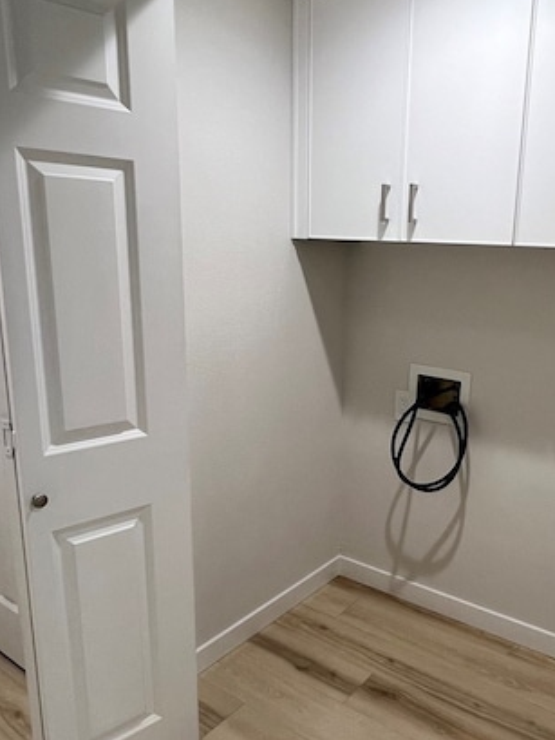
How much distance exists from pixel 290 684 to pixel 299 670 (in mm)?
77

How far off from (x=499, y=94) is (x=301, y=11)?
0.81m

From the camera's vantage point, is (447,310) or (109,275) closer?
(109,275)

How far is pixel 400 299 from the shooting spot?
2361 millimetres

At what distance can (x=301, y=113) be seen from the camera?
2.17m

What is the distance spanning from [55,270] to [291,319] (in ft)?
3.55

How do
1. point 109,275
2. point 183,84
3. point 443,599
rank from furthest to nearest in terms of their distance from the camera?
point 443,599 > point 183,84 > point 109,275

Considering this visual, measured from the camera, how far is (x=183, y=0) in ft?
6.07

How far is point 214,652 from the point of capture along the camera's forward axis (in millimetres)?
2276

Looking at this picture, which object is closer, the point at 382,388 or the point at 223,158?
the point at 223,158

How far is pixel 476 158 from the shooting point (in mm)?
1766

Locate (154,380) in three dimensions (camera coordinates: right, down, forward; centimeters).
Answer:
(-29, 3, 158)

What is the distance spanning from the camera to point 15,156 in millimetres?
1329

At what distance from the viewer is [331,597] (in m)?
2.62

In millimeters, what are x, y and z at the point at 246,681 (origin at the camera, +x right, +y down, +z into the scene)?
(-89, 1115, 2165)

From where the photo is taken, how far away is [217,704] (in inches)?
81.4

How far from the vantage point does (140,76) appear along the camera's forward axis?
147cm

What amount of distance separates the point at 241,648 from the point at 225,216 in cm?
161

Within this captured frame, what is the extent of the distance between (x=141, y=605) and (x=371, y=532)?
125 cm

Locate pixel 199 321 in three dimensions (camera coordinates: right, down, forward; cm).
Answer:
(-23, -16, 206)

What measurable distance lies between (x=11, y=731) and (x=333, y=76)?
238 cm

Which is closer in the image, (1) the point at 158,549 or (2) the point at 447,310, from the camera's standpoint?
(1) the point at 158,549

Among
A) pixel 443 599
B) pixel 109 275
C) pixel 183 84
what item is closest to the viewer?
pixel 109 275
